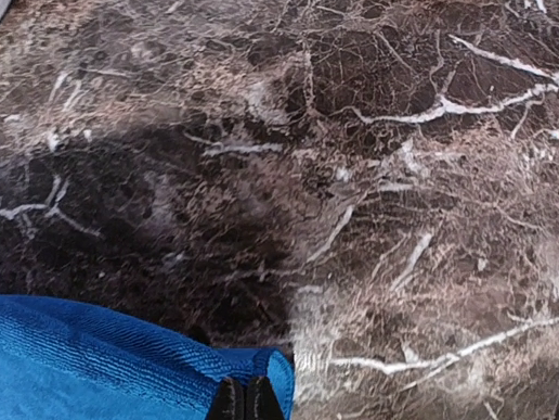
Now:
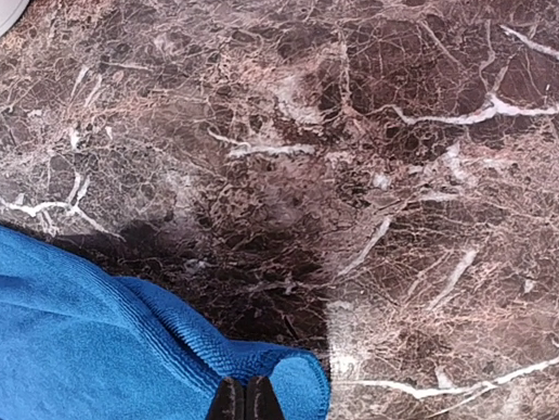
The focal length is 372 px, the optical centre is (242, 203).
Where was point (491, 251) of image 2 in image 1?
[445, 234]
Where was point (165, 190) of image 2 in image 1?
[143, 189]
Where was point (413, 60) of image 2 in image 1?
[370, 66]
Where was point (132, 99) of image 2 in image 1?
[110, 103]
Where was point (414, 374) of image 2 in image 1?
[382, 351]
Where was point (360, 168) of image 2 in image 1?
[323, 164]
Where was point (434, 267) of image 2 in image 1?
[394, 250]
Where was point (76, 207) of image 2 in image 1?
[55, 209]
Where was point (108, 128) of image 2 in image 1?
[87, 131]
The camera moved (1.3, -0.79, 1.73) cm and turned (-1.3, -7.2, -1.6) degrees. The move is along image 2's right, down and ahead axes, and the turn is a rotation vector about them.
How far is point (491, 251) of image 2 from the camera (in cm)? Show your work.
In image 1: (445, 234)
Lens distortion: too large to triangulate
Estimated depth ≈ 17.3 cm
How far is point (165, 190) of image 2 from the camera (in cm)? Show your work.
In image 1: (143, 189)
Lens distortion: small
Corrected for the turn = (143, 189) rotated by (1.3, 7.2, 1.6) degrees = (192, 179)
Parallax in x = 192 − 165 = 27 px
Pixels from centre = 192 − 242 = -50 px
Depth = (focal length × move right − pixels from centre × move ahead) / parallax = (372 × 1.3 − (-50) × 1.73) / 27 = (483.6 − (-86.5)) / 27 = 570.1 / 27 = 21.1 cm
